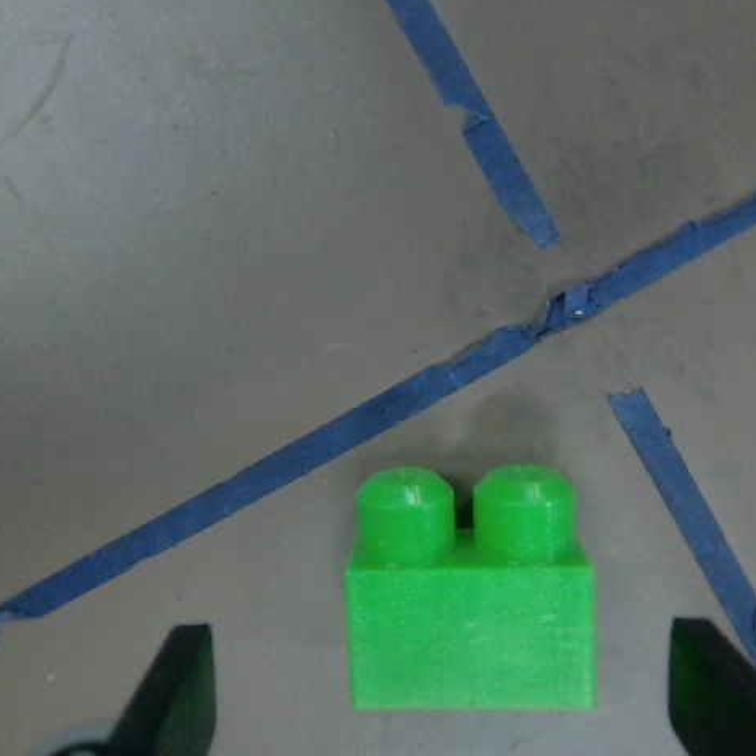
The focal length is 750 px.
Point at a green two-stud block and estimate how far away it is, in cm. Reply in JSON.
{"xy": [477, 618], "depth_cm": 18.6}
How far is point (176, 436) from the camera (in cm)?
22.1
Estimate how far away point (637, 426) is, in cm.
20.9
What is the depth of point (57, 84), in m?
0.212
